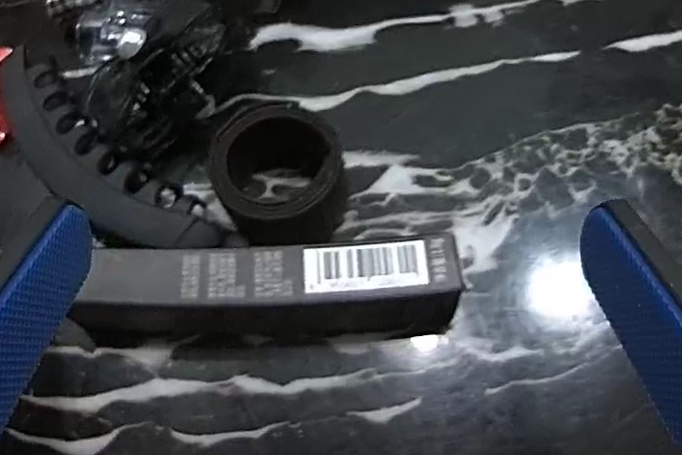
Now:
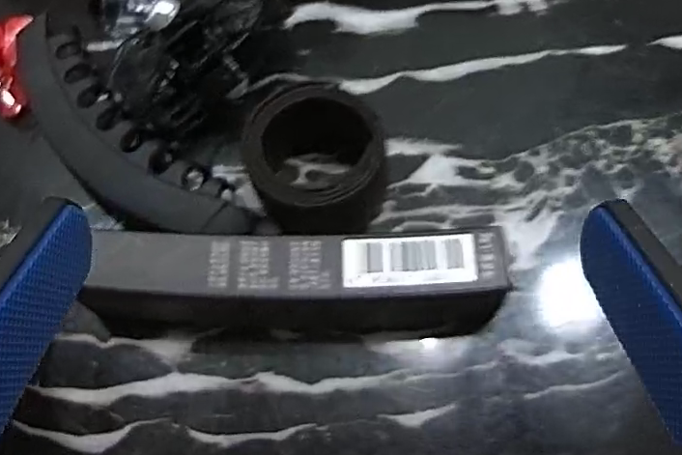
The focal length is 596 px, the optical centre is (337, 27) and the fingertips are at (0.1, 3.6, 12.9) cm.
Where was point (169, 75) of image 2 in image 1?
[141, 99]
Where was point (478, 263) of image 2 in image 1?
[430, 267]
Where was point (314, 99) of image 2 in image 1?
[274, 118]
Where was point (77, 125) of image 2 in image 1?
[57, 150]
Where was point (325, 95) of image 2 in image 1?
[284, 113]
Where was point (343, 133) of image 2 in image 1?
[304, 148]
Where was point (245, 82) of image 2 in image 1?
[212, 104]
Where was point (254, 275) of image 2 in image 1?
[222, 285]
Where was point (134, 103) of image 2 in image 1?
[109, 128]
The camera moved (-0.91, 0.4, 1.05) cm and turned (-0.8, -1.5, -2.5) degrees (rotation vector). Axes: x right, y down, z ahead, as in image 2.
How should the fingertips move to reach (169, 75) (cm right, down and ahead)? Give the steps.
In image 1: (141, 99)
Lens distortion: too large to triangulate
Depth by eye ≈ 18.5 cm
Right of the camera ≈ -5.4 cm
Down from the camera ≈ 1.5 cm
From the fingertips = (right, down, depth) - fingertips = (-5.4, 1.5, 18.5) - (0.1, 3.6, 12.9) = (-5.5, -2.1, 5.6) cm
Would the fingertips close on that exact spot? no
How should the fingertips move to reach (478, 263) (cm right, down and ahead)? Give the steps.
In image 1: (430, 267)
Lens distortion: too large to triangulate
Depth by eye ≈ 13.7 cm
Right of the camera ≈ 3.5 cm
Down from the camera ≈ 5.8 cm
From the fingertips = (right, down, depth) - fingertips = (3.5, 5.8, 13.7) - (0.1, 3.6, 12.9) = (3.4, 2.2, 0.8) cm
Would the fingertips close on that exact spot? no
